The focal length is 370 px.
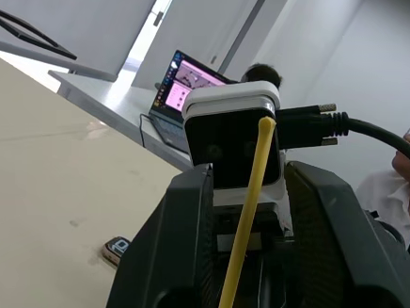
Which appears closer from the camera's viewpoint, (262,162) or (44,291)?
(262,162)

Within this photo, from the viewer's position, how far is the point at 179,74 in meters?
1.354

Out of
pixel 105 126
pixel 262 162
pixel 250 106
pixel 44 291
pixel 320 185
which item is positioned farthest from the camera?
pixel 105 126

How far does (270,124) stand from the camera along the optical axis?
128 millimetres

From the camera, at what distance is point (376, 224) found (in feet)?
0.221

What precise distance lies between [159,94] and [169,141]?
0.324 metres

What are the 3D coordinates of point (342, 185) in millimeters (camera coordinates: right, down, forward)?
(29, 7, 76)

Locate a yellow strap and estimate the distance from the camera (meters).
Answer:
(238, 251), 0.107 meters

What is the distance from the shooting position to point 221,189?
0.598 ft

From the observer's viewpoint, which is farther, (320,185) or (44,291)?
(44,291)

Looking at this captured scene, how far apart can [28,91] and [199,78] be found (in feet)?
2.640

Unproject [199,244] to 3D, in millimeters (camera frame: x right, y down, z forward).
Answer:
(-1, 16, 66)

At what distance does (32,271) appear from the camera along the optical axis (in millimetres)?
282

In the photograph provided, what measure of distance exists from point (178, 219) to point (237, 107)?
98mm

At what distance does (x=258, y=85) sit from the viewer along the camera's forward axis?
167 millimetres

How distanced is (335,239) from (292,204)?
0.029 meters

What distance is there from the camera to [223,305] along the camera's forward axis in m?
0.101

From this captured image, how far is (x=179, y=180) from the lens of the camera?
85mm
